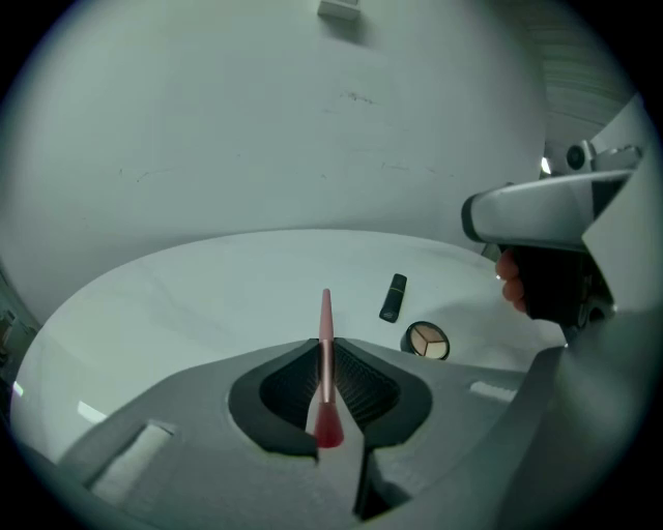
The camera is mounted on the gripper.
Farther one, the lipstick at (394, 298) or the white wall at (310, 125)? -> white wall
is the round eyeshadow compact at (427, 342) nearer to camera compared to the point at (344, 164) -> yep
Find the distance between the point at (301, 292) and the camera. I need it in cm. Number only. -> 21.8
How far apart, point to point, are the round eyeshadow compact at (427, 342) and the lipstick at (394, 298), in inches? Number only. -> 2.5
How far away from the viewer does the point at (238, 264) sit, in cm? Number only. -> 26.0
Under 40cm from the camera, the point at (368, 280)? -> yep
